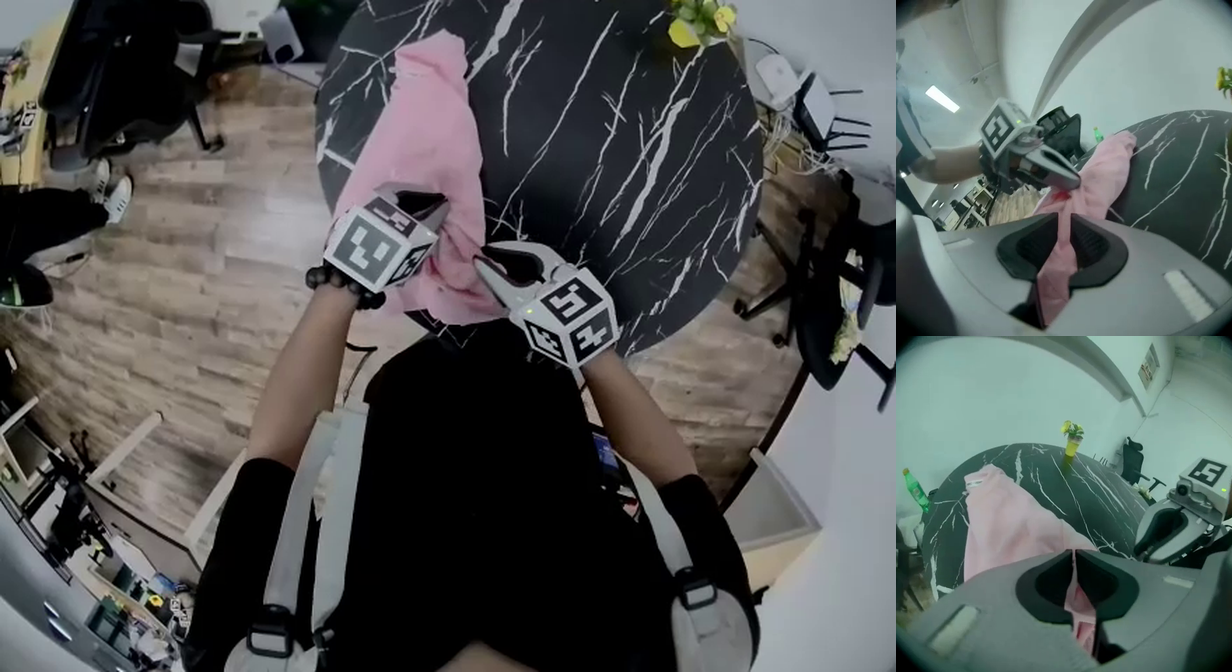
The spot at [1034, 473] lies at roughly 11.8 inches from the camera.
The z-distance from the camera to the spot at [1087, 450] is 43.9 inches.
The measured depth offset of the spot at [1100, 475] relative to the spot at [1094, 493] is 4.6 inches.
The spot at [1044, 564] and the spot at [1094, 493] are 11.2 inches apart.
